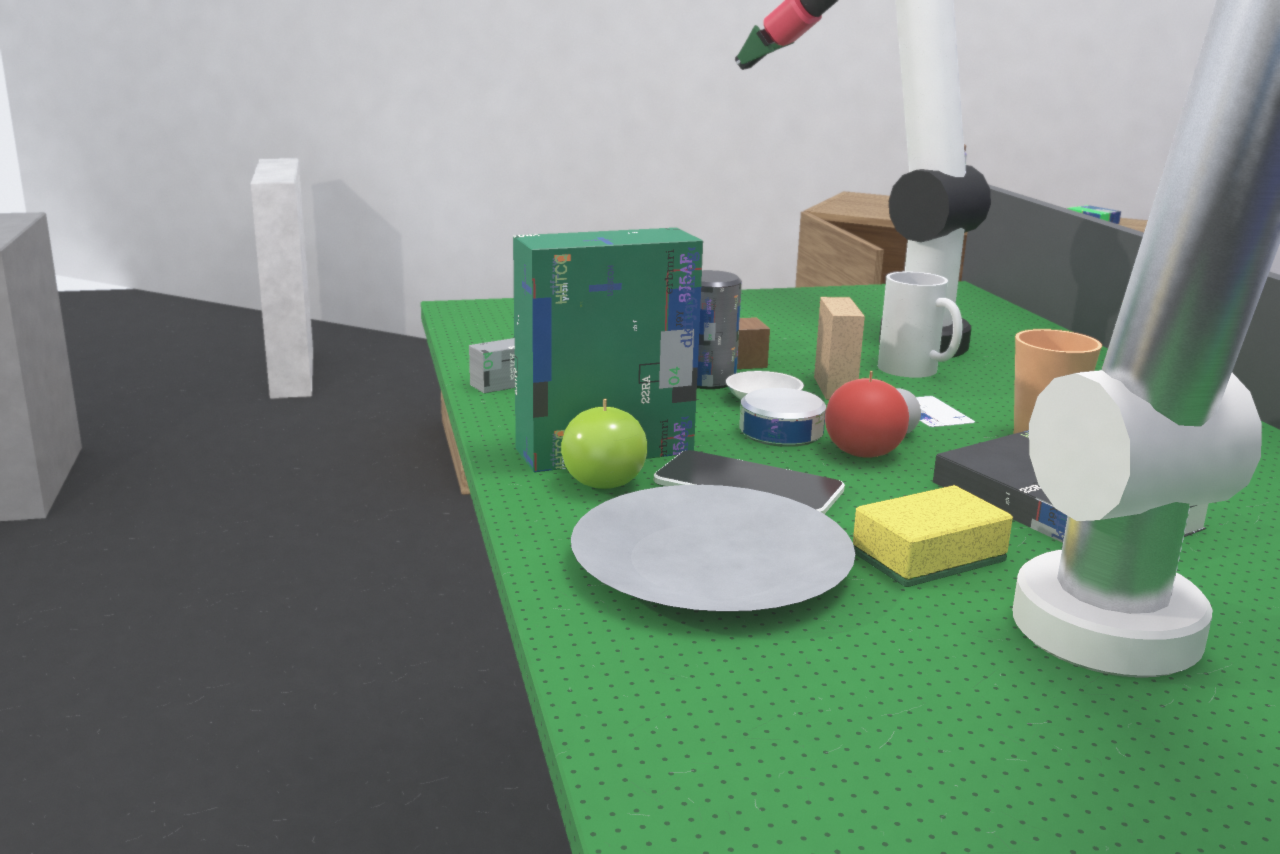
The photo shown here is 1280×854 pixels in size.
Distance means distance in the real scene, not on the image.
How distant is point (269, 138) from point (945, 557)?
4336 millimetres

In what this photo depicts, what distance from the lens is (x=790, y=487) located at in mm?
1037

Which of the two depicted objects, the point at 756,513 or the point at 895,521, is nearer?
the point at 895,521

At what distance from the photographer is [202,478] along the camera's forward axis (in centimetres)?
330.1

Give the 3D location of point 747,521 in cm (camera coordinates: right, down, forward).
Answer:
(8.9, 7.8, 97.1)

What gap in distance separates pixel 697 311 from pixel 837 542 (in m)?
0.274

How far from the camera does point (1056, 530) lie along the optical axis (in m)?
0.968

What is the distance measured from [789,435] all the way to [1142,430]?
45.2cm

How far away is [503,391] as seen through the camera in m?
1.287

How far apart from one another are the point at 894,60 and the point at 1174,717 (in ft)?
10.284

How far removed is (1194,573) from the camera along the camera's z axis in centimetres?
91.9

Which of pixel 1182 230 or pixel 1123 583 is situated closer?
pixel 1182 230

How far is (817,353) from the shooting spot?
1.340m

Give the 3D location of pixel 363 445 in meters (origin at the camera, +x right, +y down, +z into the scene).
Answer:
(-0.839, 0.056, 3.565)

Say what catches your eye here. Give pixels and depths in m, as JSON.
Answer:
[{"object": "can", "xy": [718, 328], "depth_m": 1.283}]

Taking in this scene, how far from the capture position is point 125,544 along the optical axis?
2.908 meters

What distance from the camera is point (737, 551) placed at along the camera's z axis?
0.926 metres
